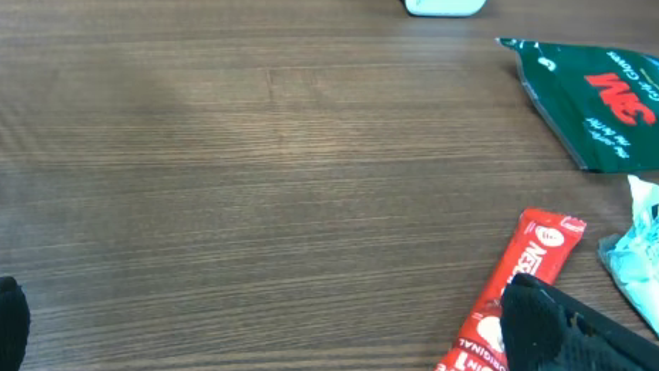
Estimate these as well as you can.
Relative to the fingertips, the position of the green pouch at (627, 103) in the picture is higher.
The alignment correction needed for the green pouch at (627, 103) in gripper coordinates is 28.4 centimetres right and 6.1 centimetres down.
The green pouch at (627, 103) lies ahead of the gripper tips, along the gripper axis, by 26.6 centimetres.
